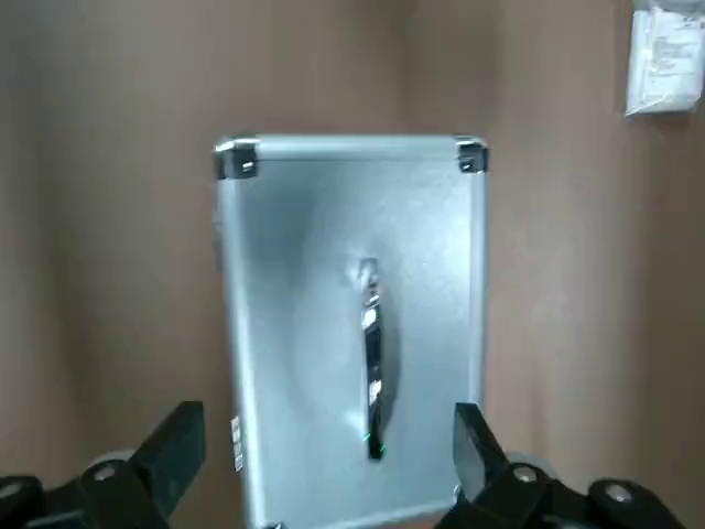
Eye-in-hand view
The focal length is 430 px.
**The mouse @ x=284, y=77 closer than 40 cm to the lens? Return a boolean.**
I don't see the mouse anywhere in the frame.

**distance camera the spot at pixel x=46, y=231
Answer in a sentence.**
In camera coordinates, the spot at pixel x=46, y=231 has a depth of 34.2 cm.

